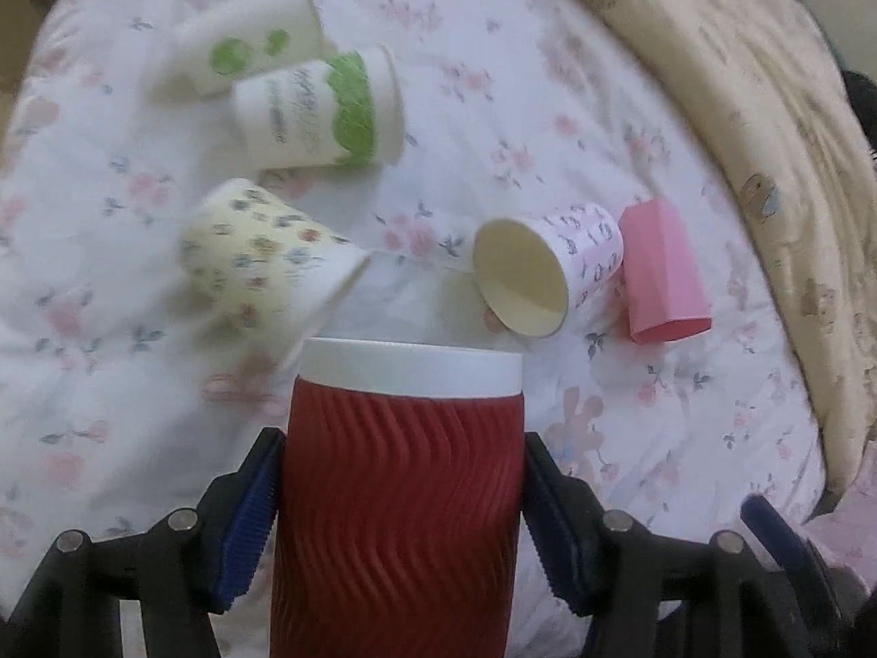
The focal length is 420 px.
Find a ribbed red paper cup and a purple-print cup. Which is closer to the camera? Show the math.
Ribbed red paper cup: at (396, 548), depth ≈ 8.4 cm
Purple-print cup: at (552, 267), depth ≈ 19.1 cm
Depths: 8.4 < 19.1
Closer: ribbed red paper cup
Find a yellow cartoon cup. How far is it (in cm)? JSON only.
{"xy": [268, 260], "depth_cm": 15.6}
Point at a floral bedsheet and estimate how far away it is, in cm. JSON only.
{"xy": [126, 372], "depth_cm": 18.4}
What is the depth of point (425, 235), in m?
0.243
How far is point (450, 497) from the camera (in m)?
0.086
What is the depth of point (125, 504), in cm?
16.3
